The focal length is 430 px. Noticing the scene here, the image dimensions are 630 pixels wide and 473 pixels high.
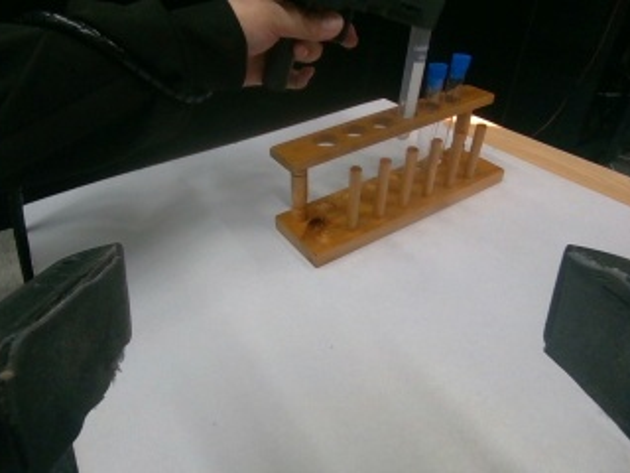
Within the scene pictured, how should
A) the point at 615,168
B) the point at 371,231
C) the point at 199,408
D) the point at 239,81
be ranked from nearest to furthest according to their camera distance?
the point at 199,408 < the point at 239,81 < the point at 371,231 < the point at 615,168

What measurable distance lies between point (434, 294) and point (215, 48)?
9.78 inches

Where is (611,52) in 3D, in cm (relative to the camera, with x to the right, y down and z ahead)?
(94.6, -59.0, 141.2)

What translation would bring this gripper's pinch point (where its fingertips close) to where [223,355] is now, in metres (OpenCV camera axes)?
(-0.066, 0.075, 0.176)

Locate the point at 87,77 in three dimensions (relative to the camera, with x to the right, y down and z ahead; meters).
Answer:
(-0.151, -0.105, 0.274)

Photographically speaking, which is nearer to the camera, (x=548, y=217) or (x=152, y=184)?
(x=548, y=217)

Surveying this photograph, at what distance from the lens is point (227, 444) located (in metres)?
0.24

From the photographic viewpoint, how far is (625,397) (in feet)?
0.24

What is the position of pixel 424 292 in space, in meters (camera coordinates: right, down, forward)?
(0.084, 0.043, 0.336)

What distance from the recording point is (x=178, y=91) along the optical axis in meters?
0.31

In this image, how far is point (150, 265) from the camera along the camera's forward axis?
36.2cm

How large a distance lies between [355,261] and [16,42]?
0.28 metres

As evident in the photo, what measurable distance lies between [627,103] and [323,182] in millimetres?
1414

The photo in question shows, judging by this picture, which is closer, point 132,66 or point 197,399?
point 197,399

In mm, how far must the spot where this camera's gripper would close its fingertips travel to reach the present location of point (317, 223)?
271

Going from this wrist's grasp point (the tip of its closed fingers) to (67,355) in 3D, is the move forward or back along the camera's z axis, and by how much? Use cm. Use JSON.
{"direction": "back", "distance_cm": 4.8}

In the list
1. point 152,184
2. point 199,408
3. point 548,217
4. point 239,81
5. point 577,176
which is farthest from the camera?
point 577,176

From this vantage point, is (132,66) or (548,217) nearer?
(132,66)

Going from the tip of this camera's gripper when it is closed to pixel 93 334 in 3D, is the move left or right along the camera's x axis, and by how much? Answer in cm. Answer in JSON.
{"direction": "left", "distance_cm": 4.1}

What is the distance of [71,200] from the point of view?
1.458ft

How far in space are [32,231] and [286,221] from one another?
0.823ft

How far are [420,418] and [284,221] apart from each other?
0.653 feet

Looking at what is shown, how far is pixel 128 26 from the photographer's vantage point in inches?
11.13

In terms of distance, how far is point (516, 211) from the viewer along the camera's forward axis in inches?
16.52

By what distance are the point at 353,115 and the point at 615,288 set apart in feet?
1.84

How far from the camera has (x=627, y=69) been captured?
1.49 m

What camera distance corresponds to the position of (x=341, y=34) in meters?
0.35
